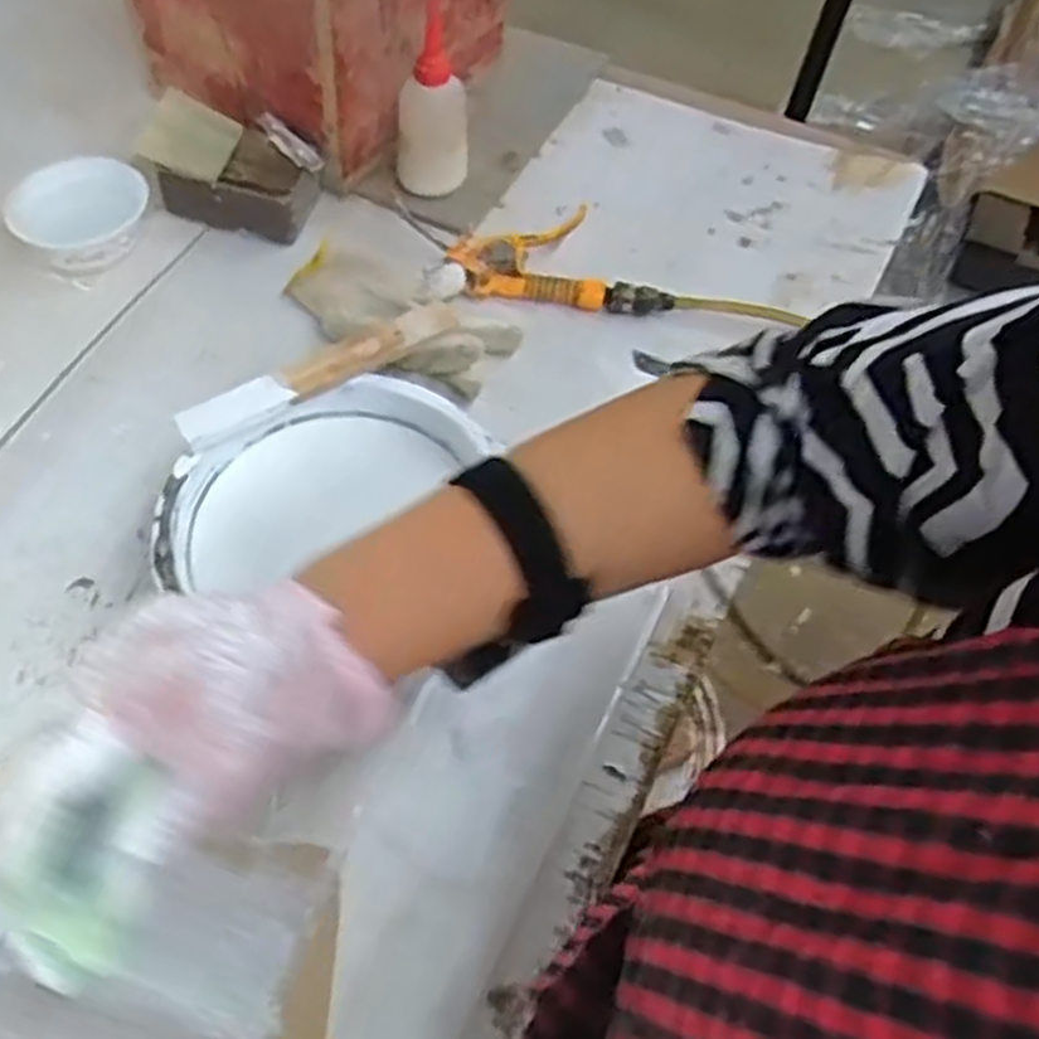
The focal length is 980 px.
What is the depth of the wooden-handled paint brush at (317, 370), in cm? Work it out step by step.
Opposite edges: (180, 436), (454, 312)
Physical size parallel to the image plane: about 20.2 cm
Size in pixels = sqrt((454 - 180)^2 + (436 - 312)^2) = 301 px
Depth = focal length * physical size / size in pixels = 980 * 20.2 / 301 = 65.8 cm
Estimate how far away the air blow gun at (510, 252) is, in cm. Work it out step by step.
Opposite edges: (459, 275), (675, 296)
Physical size parallel to the image plane: about 18.0 cm
Size in pixels = sqrt((675 - 459)^2 + (296 - 275)^2) = 217 px
Depth = focal length * physical size / size in pixels = 980 * 18.0 / 217 = 81.3 cm
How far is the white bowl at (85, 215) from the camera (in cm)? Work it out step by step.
Opposite edges: (2, 207), (146, 207)
Physical size parallel to the image plane: about 12.3 cm
Size in pixels = 146 - 2 = 144 px
Depth = focal length * physical size / size in pixels = 980 * 12.3 / 144 = 83.7 cm
